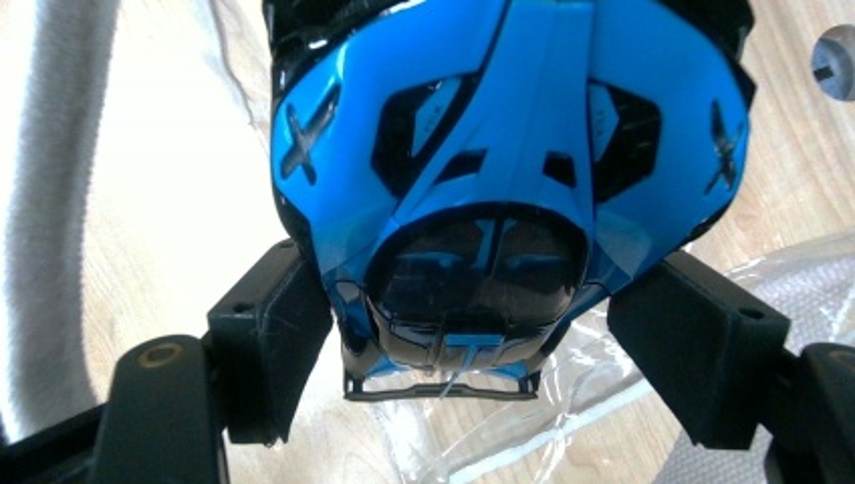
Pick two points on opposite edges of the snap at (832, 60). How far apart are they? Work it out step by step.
Real size ≈ 4.4 cm
Edge pixels: (832, 29), (832, 97)
Size in pixels = 97 - 29 = 68 px
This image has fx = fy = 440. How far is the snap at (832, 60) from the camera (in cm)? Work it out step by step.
Distance = focal length · real size / size in pixels = 440 · 4.4 / 68 = 28.5 cm
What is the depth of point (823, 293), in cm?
28.2
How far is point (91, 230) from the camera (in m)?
0.241
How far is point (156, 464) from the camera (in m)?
0.046
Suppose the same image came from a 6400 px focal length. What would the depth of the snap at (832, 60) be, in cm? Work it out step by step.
Distance = focal length · real size / size in pixels = 6400 · 4.4 / 68 = 414.1 cm
